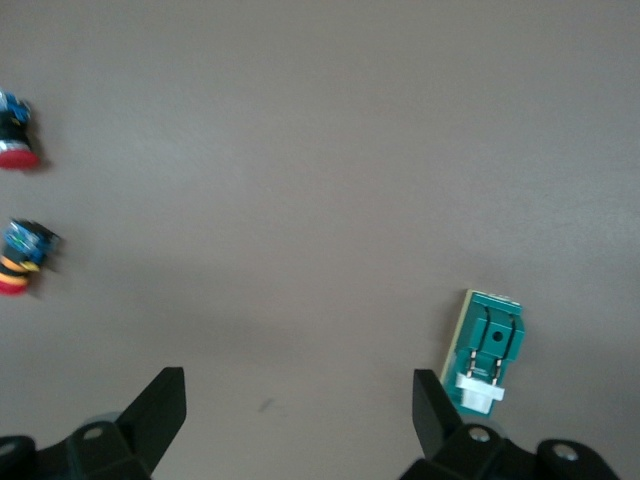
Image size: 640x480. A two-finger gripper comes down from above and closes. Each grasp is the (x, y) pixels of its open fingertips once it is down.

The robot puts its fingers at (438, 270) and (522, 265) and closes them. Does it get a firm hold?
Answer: No

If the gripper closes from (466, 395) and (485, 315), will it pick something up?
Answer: No

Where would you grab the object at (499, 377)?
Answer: [[449, 323], [509, 370]]

